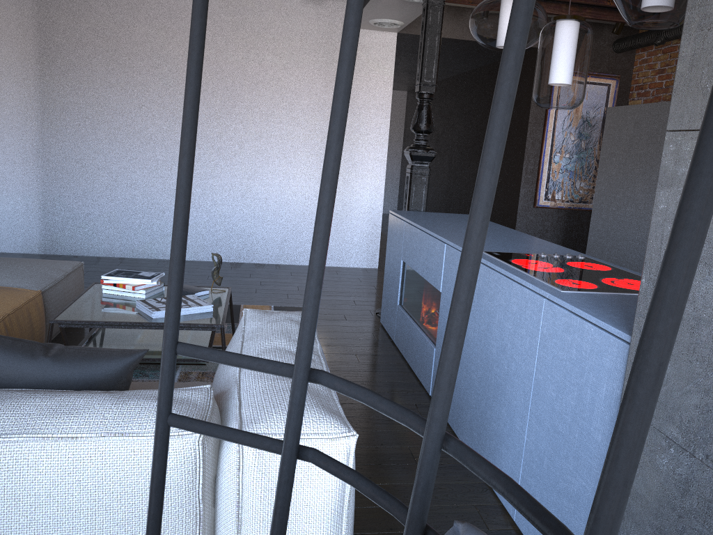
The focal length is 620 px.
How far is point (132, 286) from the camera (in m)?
3.283
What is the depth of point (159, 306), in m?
3.026
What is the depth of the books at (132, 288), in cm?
332.1
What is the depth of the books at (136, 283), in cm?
331.0
